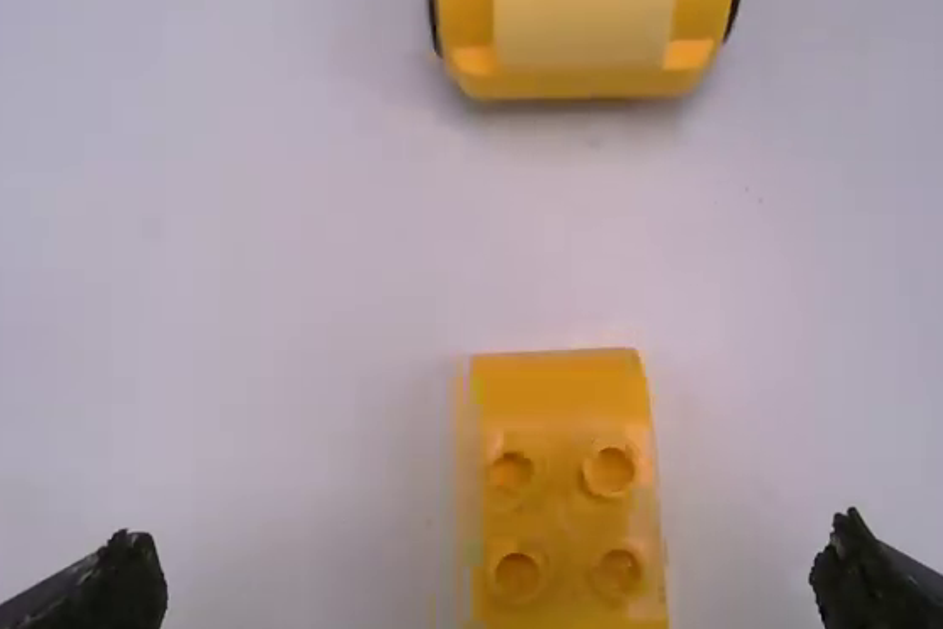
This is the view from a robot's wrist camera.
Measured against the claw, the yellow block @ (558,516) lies right.
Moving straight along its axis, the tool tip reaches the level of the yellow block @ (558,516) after 1.3 cm.
